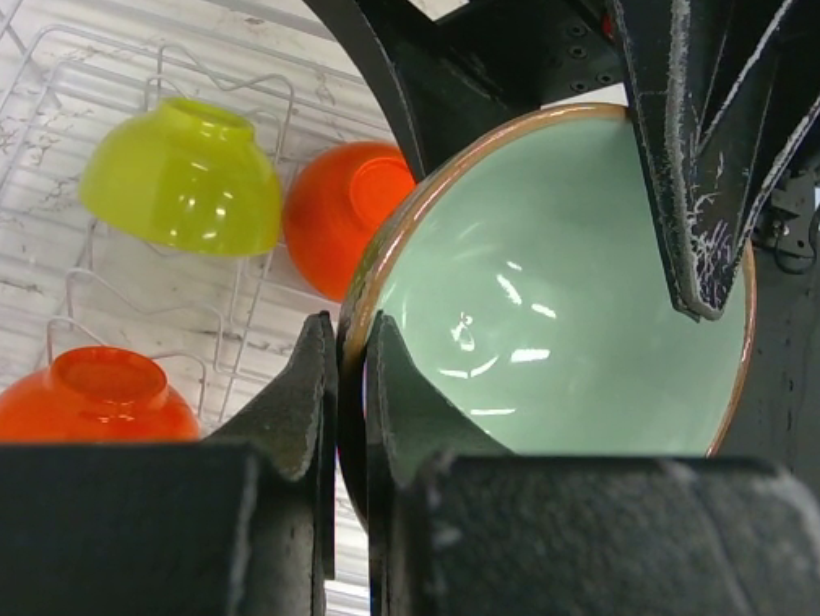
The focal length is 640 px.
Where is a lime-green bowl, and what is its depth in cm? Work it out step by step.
Pixel: (179, 177)
Opposite edges: (95, 151), (281, 200)
Span in pixels = √((281 − 95)² + (200 − 151)²) = 192 px
Real span ≈ 9.7 cm
Distance = focal length × real span ÷ span in pixels = 640 × 9.7 ÷ 192 = 32.3 cm
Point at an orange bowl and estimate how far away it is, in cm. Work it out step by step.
Pixel: (351, 186)
Opposite edges: (299, 270), (381, 143)
Span in pixels = √((381 − 299)² + (270 − 143)²) = 151 px
Real span ≈ 9.3 cm
Distance = focal length × real span ÷ span in pixels = 640 × 9.3 ÷ 151 = 39.4 cm
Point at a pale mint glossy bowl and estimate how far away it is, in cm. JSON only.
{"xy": [518, 275], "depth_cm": 17.5}
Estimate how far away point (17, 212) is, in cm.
40.4
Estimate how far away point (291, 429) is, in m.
0.082
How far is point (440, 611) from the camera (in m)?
0.030
